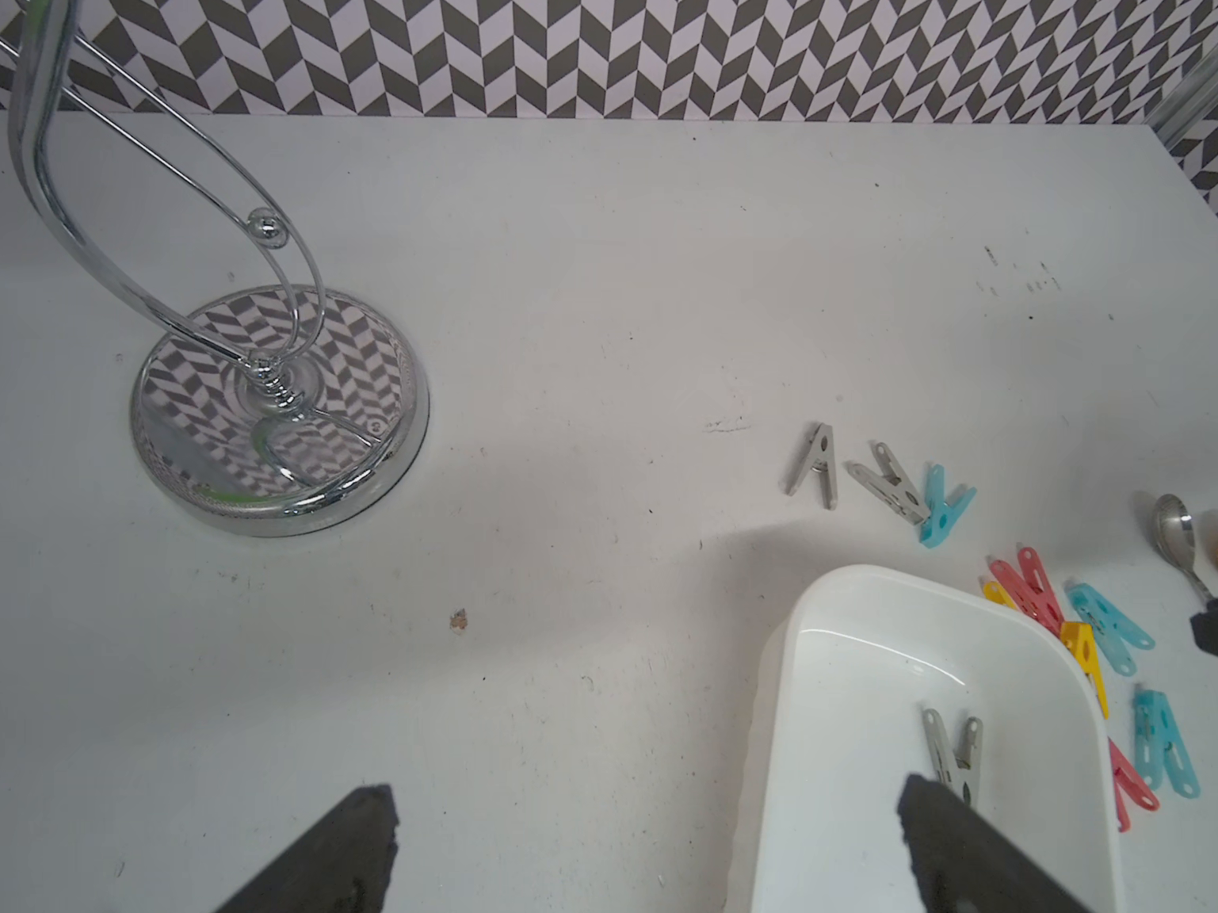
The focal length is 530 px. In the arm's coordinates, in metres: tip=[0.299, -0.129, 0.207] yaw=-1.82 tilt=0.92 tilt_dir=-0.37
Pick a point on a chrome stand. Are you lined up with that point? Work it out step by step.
Chrome stand: at (280, 421)
Where the gripper would land if lowered vertically: (557, 774)
Offset right in the image ~ -0.167 m
Offset up in the image ~ 0.168 m
Image right, in the arm's axes = (cos(yaw), sin(yaw)) = (cos(-1.82), sin(-1.82)) = (-0.247, -0.969)
Image up, in the arm's axes = (-sin(yaw), cos(yaw)) = (0.969, -0.247)
Move = offset right * image right + offset up * image up = -0.167 * (-0.247, -0.969) + 0.168 * (0.969, -0.247) = (0.204, 0.120) m
New position = tip + move = (0.299, -0.129) + (0.204, 0.120) = (0.503, -0.009) m
Length of the move = sqrt(0.204**2 + 0.120**2) = 0.237 m
Lined up (within 0.02 m)? 0.237 >= 0.02, so no
